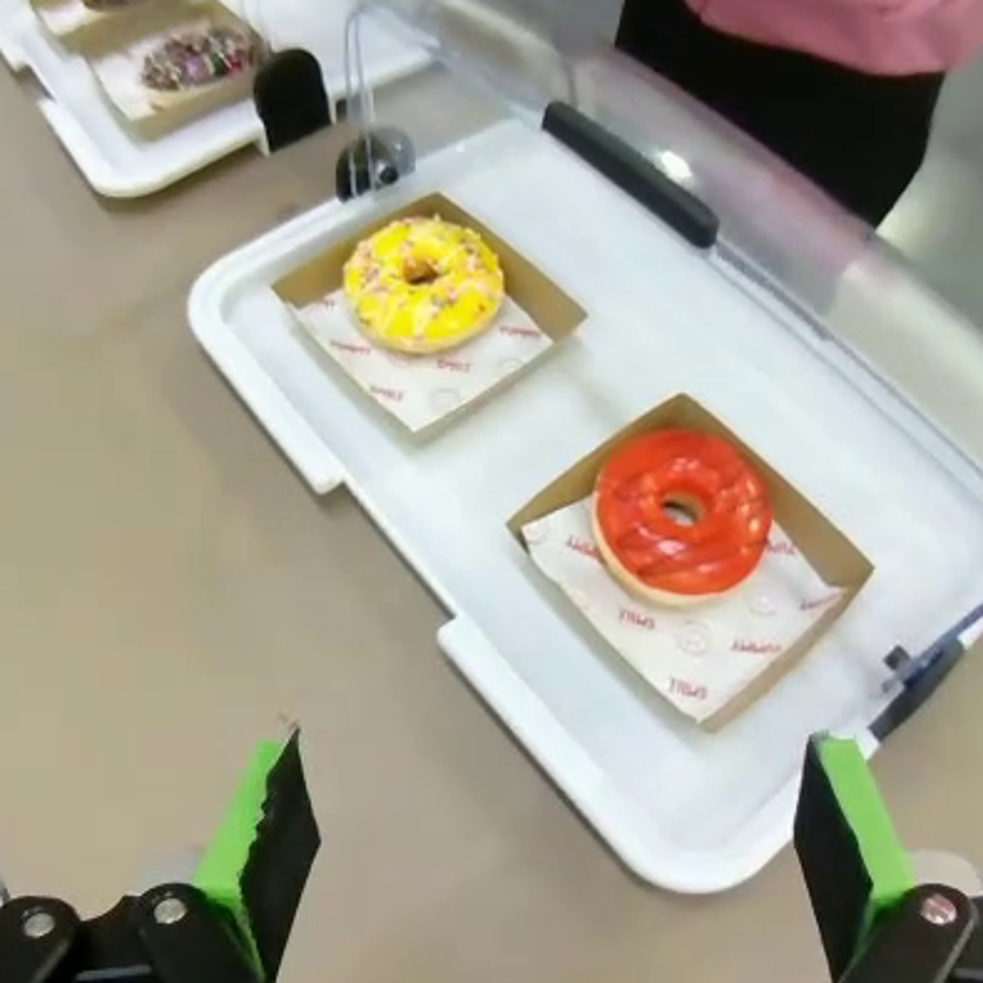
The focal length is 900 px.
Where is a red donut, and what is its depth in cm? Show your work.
Pixel: (680, 501)
Endpoints: (597, 543), (762, 488)
Apparent span = sqrt((762 - 597)**2 + (543 - 488)**2) = 174 px
Real span ~ 9.1 cm
Depth = focal length * real span / apparent span = 900 * 9.1 / 174 = 47.1 cm
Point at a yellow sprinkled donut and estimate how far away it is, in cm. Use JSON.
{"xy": [421, 279], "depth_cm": 53.4}
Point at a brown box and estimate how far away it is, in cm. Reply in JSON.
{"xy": [100, 28], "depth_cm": 66.6}
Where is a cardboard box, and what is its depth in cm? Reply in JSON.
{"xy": [304, 284], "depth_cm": 52.4}
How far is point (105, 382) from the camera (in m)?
0.511
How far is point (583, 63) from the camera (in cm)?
38.9
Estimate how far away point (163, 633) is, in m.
0.438
